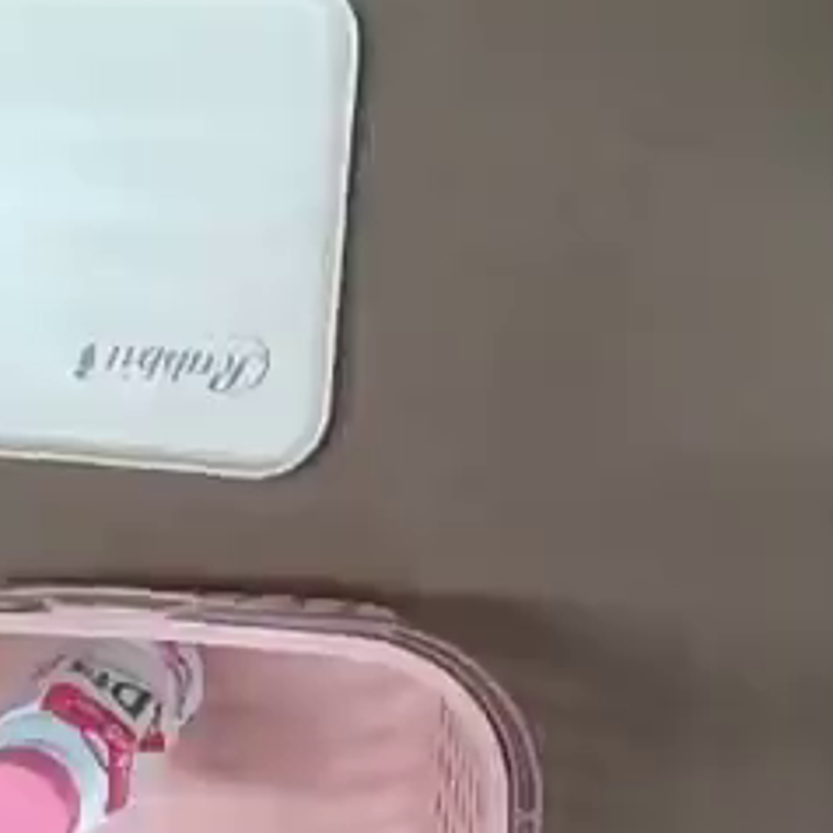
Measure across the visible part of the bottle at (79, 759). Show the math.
Real size ~ 5.1 cm
Edge pixels: (25, 701), (123, 805)
Size in pixels = sqrt((123 - 25)**2 + (805 - 701)**2) = 143 px
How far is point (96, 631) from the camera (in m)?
0.47
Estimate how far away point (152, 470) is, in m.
0.62
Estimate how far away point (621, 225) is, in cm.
59.7
